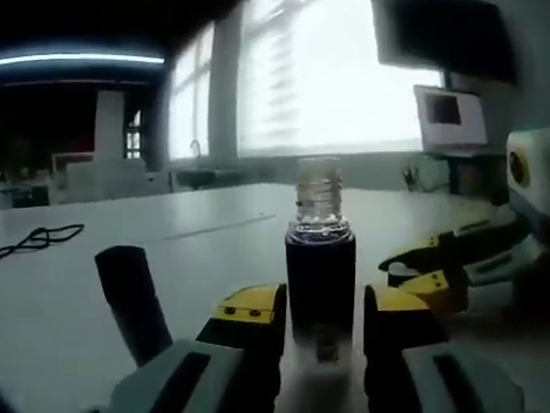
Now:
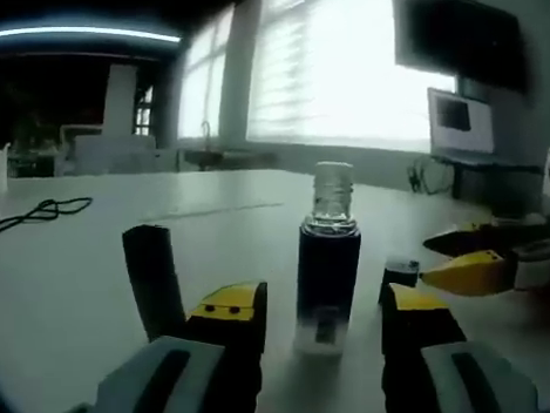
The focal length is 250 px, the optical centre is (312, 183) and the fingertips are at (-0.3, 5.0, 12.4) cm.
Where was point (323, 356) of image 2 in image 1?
[327, 380]
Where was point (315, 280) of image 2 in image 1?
[308, 294]
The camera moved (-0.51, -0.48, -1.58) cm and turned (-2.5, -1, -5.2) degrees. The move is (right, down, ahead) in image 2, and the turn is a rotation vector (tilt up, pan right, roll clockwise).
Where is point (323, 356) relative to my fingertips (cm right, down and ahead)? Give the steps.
Same point in image 1: (327, 380)
Lens distortion: too large to triangulate
Depth by eye ≈ 13.5 cm
Right of the camera ≈ 0.7 cm
Down from the camera ≈ 11.3 cm
Offset = (right, down, depth) − fingertips = (0.7, 11.3, 13.5) − (-0.3, 5.0, 12.4) = (1.0, 6.3, 1.1) cm
If I closed now, would that point be between the fingertips? no
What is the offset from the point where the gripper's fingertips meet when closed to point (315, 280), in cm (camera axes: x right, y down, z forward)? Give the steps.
Same point in image 1: (308, 294)
Lens distortion: too large to triangulate
Depth by eye ≈ 11.2 cm
Right of the camera ≈ 0.1 cm
Down from the camera ≈ 4.6 cm
Offset = (right, down, depth) − fingertips = (0.1, 4.6, 11.2) − (-0.3, 5.0, 12.4) = (0.4, -0.4, -1.2) cm
If I closed now, would that point be between the fingertips? yes
